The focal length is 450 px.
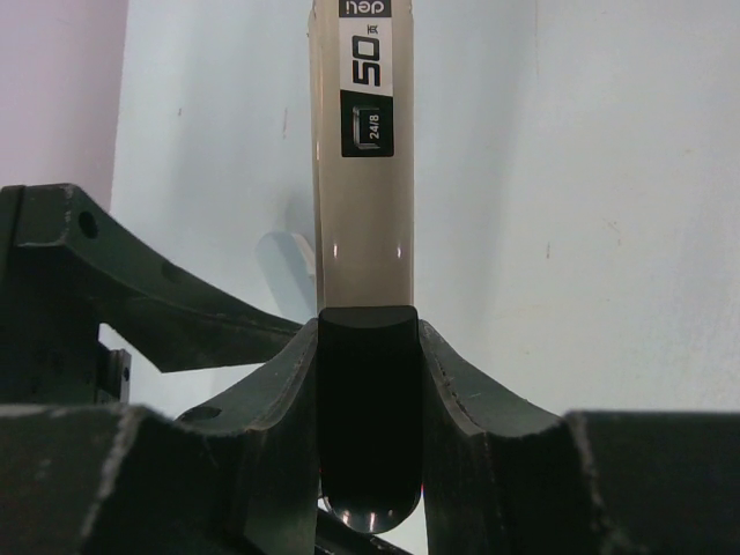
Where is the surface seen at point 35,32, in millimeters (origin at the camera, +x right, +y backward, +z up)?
(-344, -453, 251)

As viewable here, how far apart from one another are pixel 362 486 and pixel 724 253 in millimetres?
236

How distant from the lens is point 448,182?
315 mm

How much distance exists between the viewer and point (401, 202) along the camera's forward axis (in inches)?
4.79

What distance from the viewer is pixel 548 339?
11.13 inches

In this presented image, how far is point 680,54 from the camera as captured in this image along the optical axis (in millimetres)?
248

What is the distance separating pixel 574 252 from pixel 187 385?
375mm

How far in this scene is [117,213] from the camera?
506 mm

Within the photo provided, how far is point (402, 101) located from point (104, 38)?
545 mm

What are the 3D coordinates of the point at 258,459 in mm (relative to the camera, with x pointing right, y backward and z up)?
(-16, -63, -25)

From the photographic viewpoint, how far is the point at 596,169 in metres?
0.269

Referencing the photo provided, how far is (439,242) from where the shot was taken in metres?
0.318

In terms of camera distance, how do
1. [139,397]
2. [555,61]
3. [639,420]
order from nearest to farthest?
[639,420] < [555,61] < [139,397]

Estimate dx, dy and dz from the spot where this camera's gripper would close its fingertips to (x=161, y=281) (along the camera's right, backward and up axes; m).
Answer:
(-0.071, -0.003, 0.017)

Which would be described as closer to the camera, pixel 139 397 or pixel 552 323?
pixel 552 323

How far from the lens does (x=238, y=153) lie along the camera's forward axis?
41.2 cm

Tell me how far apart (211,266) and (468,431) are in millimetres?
404

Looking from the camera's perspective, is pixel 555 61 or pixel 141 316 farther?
pixel 555 61

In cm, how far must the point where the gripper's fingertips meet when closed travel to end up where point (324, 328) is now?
3.8

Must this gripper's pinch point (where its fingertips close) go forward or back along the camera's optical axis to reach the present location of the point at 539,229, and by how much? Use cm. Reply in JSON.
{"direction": "forward", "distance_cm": 13.6}

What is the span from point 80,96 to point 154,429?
59.3cm

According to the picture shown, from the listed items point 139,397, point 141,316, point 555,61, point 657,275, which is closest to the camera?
point 141,316

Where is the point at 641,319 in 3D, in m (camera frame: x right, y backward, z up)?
(0.153, -0.258, -0.022)

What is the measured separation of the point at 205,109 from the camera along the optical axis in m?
0.434

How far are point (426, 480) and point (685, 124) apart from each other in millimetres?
244

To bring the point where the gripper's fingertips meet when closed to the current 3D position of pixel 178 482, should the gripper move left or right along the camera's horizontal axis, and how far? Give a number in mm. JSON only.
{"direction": "left", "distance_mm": 19}

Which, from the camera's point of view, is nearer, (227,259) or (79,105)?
(227,259)
